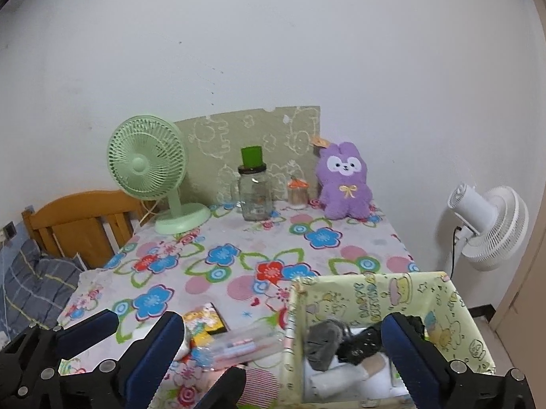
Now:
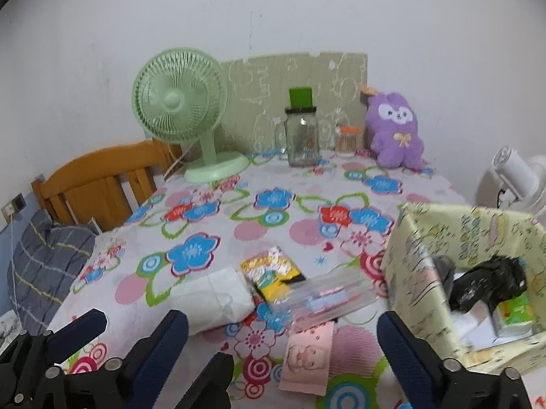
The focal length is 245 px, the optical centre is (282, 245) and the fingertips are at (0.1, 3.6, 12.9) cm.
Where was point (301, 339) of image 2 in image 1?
[216, 376]
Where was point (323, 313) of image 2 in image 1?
[234, 358]
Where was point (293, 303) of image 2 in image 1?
[213, 349]
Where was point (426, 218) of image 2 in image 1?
[316, 288]
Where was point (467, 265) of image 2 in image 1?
[371, 321]
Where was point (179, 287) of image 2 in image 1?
[139, 330]
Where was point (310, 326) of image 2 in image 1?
[225, 366]
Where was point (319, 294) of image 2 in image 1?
[232, 343]
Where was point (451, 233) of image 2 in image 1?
[345, 298]
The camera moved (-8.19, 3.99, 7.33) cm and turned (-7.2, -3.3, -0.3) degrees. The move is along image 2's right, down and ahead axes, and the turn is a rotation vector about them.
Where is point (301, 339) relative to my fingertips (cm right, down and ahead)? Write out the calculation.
Match in image 1: (216, 376)
Lens distortion: too large to triangulate
Estimated depth ≈ 21.1 cm
Right of the camera ≈ 1.8 cm
Down from the camera ≈ 8.6 cm
Offset = (right, down, depth) - fingertips = (1.8, 8.6, 21.1) - (0.1, 3.6, 12.9) = (1.7, 5.0, 8.2) cm
Between the fingers? no
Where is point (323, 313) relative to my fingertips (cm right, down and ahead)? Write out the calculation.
Match in image 1: (234, 358)
Lens distortion: too large to triangulate
Estimated depth ≈ 21.7 cm
Right of the camera ≈ 3.8 cm
Down from the camera ≈ 6.2 cm
Offset = (right, down, depth) - fingertips = (3.8, 6.2, 21.7) - (0.1, 3.6, 12.9) = (3.7, 2.6, 8.8) cm
Between the fingers? no
